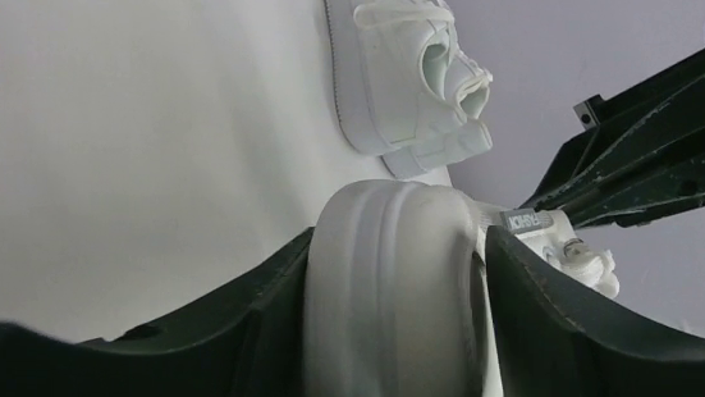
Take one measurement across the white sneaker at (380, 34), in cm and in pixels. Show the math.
Physical size ≈ 12.0 cm
Edge pixels: (332, 40), (452, 27)
Size in the image = √((452 - 332)² + (40 - 27)²) = 121 px
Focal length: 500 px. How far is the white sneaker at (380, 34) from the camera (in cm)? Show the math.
Depth = focal length × physical size / size in the image = 500 × 12.0 / 121 = 49.6 cm
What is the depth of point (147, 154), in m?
0.278
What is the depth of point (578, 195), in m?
0.240
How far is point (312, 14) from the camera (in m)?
0.479
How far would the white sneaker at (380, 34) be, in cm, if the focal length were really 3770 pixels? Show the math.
Depth = focal length × physical size / size in the image = 3770 × 12.0 / 121 = 373.9 cm
